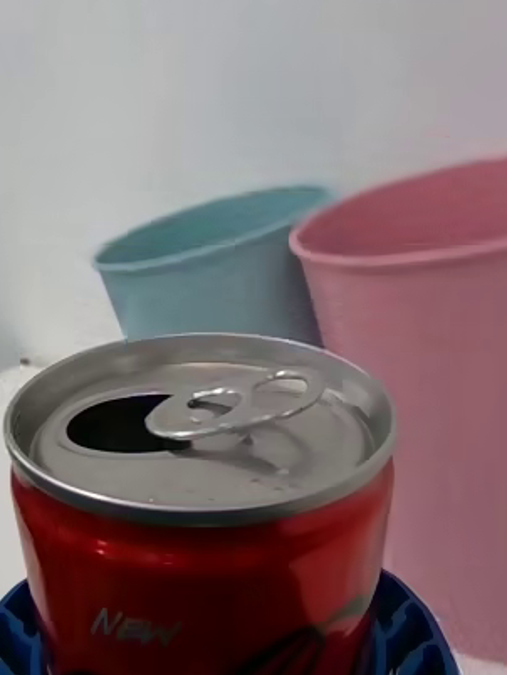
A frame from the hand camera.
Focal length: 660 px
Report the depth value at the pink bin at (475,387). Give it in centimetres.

27.0 cm

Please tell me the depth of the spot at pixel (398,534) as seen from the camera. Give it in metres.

0.339 m

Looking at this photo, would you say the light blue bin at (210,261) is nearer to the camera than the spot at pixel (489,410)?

no

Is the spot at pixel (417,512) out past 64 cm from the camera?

no

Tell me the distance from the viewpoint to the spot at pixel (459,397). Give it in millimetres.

276 mm

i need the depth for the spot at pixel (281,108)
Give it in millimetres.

469 mm

